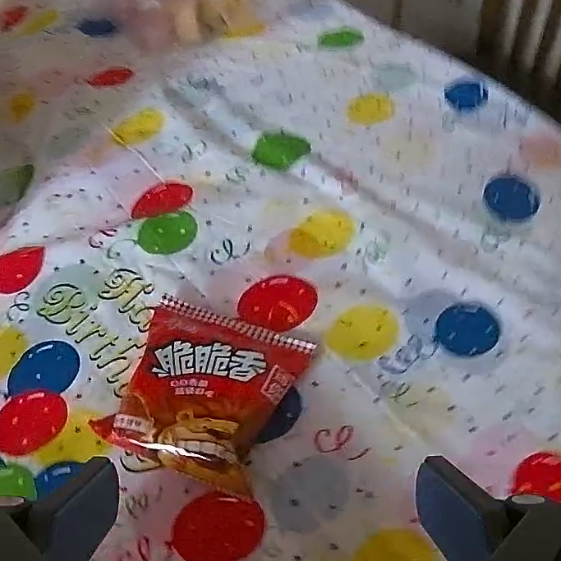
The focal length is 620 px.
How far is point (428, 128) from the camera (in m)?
0.474
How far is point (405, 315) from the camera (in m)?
0.377
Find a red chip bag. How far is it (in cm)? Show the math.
Pixel: (213, 375)
Opposite edges: (139, 364), (269, 417)
Apparent size = sqrt((269 - 139)^2 + (417 - 364)^2) = 140 px
True size: about 7.7 cm
Depth = focal length * true size / apparent size = 620 * 7.7 / 140 = 34.1 cm
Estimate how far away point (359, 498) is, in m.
0.317
